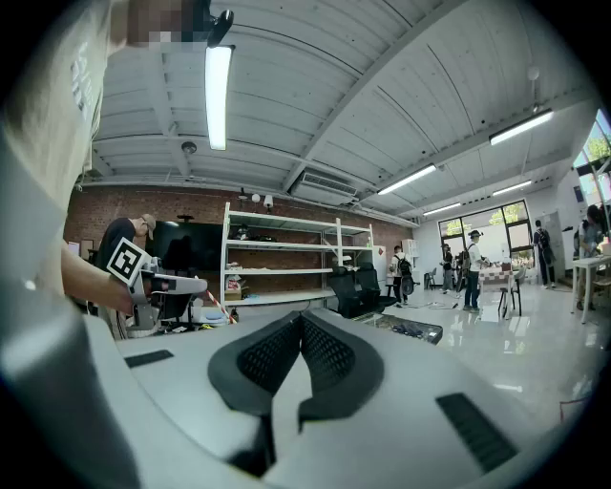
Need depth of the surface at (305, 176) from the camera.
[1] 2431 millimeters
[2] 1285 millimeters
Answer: 1
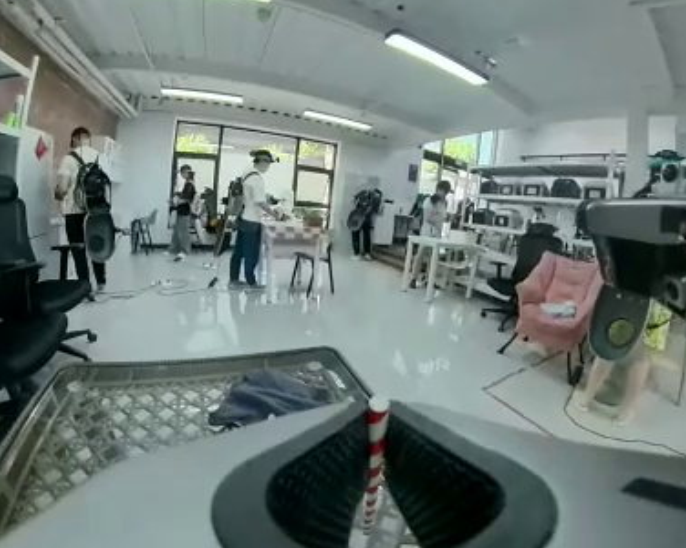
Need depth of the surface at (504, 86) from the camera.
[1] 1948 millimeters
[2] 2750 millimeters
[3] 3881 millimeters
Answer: 2
